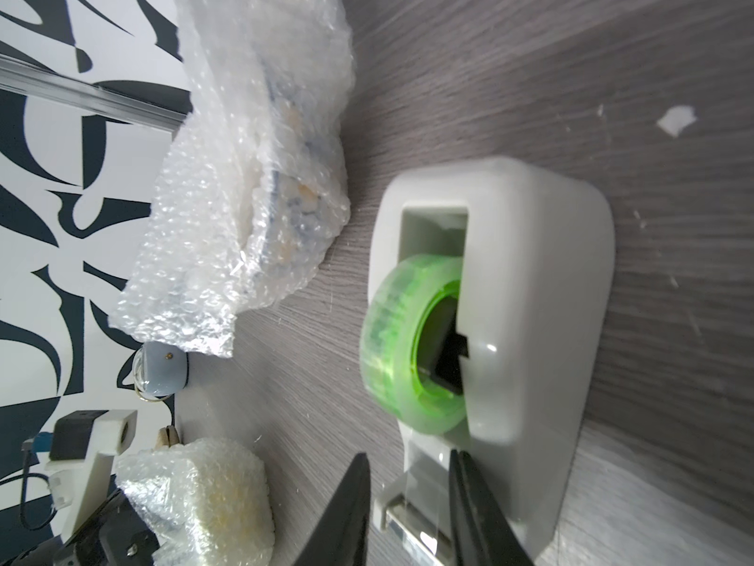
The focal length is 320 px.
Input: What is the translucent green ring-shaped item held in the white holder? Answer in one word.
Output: Tape
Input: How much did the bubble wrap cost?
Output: The photo can't show what the bubble wrap cost.
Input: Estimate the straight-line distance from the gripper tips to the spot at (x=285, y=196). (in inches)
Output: 4.5 in
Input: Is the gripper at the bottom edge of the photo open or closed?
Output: It's open.
